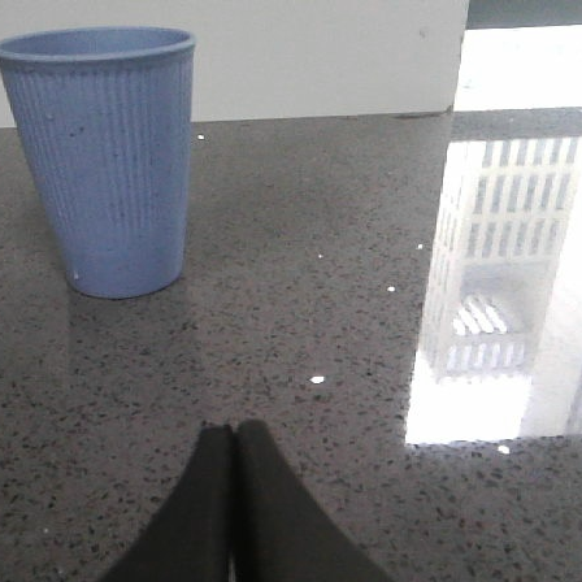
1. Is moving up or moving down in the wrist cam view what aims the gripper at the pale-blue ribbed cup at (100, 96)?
up
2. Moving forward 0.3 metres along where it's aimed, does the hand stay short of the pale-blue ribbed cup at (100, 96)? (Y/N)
N.
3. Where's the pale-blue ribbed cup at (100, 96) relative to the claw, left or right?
left
